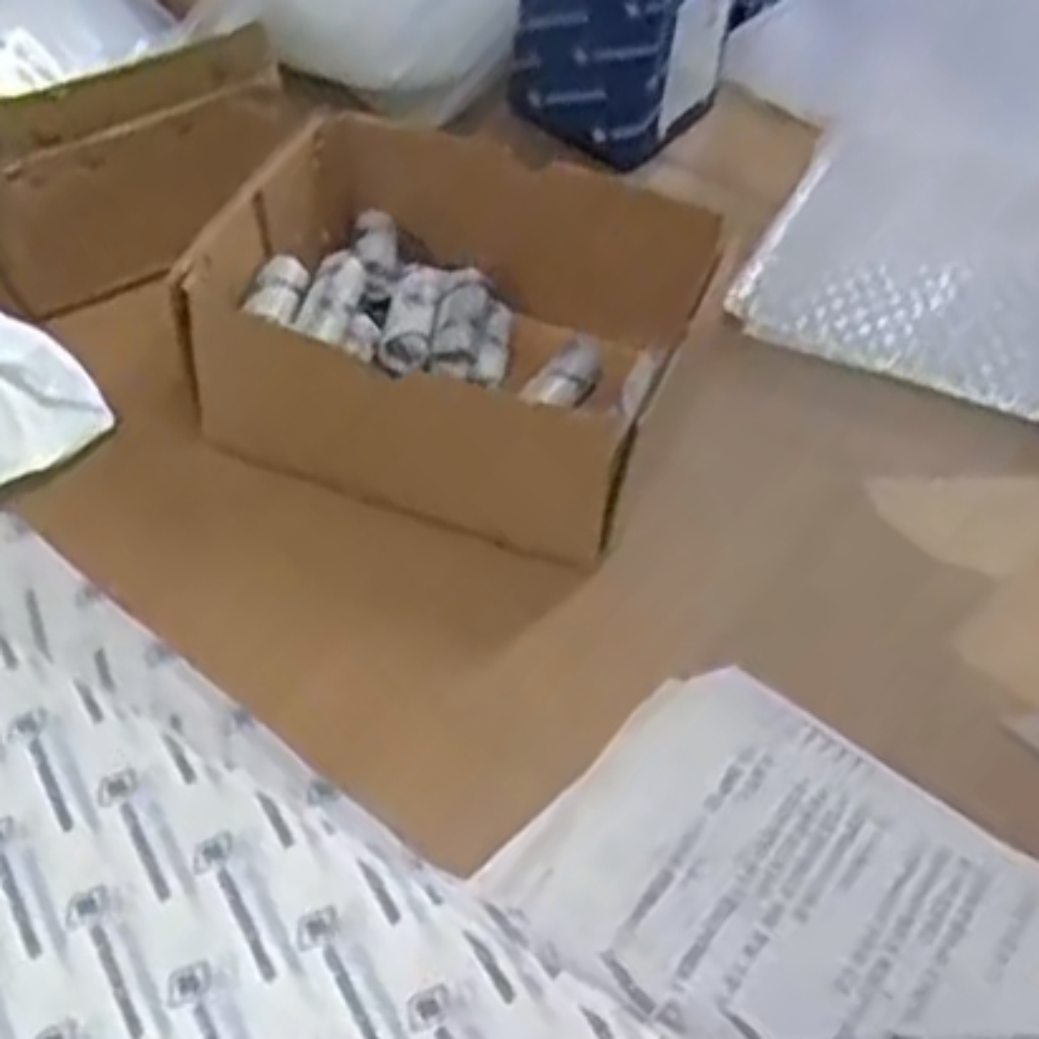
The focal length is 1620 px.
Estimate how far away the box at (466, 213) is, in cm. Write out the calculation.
Opposite edges: (195, 239), (652, 391)
True span ≈ 21.7 cm
Apparent span = √((652 − 195)² + (391 − 239)²) = 482 px
Distance from the camera = focal length × true span / apparent span = 1620 × 21.7 / 482 = 72.9 cm
